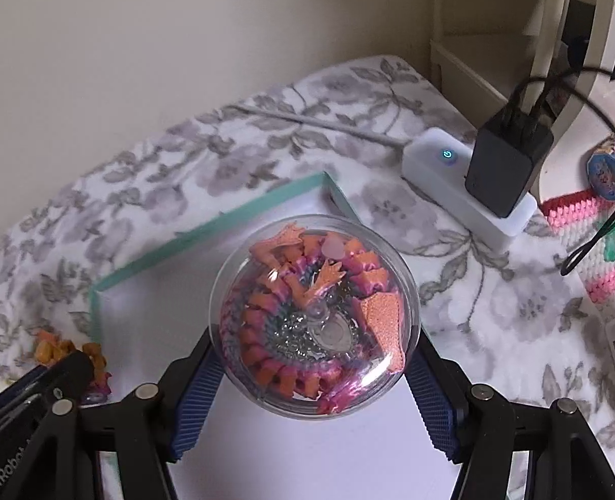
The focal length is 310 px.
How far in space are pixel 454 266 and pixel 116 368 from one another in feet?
0.920

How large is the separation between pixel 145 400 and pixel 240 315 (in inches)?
1.65

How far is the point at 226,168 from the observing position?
0.296m

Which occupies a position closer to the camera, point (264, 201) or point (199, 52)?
point (264, 201)

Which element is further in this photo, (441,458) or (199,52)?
(199,52)

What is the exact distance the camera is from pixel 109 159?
1.196 ft

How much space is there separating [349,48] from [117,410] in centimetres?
45.0

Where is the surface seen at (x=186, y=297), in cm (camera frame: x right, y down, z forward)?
(-9.6, 3.8, 23.5)

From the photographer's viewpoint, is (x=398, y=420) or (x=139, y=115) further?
(x=139, y=115)

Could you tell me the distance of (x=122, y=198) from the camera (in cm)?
31.3

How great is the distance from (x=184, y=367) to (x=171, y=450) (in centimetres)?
2.8

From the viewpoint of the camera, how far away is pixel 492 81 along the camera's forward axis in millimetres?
421

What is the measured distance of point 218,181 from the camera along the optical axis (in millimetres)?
291

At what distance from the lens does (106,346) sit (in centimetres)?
22.7

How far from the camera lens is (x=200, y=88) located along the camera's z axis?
351mm

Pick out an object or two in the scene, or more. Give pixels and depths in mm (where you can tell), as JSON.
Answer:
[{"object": "clear round capsule", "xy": [314, 314]}, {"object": "black charger", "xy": [506, 163], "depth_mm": 153}]

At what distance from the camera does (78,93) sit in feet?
0.945

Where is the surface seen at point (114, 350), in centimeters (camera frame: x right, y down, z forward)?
(-16.6, 8.7, 22.3)
